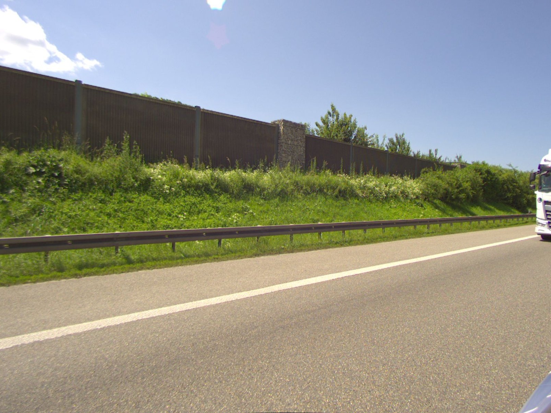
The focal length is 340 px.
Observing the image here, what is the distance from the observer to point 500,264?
8178 millimetres

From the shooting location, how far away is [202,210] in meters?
13.1

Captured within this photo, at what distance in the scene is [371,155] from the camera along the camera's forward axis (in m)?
26.0

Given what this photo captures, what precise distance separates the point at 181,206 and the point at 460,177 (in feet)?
77.1

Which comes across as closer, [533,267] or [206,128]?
[533,267]

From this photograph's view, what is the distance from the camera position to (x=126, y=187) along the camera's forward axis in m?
12.1

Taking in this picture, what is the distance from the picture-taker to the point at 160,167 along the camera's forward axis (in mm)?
13764

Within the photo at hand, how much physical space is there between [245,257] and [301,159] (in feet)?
40.9

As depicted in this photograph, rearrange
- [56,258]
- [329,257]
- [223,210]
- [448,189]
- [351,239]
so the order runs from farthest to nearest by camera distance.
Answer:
[448,189]
[223,210]
[351,239]
[329,257]
[56,258]

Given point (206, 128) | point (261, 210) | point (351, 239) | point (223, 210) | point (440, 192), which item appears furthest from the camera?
point (440, 192)

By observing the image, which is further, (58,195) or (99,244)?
(58,195)

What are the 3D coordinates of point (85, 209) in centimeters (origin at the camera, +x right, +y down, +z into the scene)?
(-583, 9, 1072)

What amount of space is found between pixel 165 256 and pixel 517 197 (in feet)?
133

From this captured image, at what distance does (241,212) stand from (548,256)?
10.2m

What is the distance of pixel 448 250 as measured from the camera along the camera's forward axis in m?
10.4

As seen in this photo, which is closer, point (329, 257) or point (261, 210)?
point (329, 257)

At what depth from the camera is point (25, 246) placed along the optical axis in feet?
21.8

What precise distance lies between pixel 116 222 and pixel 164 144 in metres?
5.70

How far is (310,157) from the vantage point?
21.7 metres

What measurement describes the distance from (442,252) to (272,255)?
198 inches

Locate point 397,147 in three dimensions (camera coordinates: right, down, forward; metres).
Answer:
(12.78, -5.92, 35.13)

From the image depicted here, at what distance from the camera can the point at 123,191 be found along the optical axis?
1192cm

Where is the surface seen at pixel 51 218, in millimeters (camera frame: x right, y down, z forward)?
(-6344, 325, 9910)
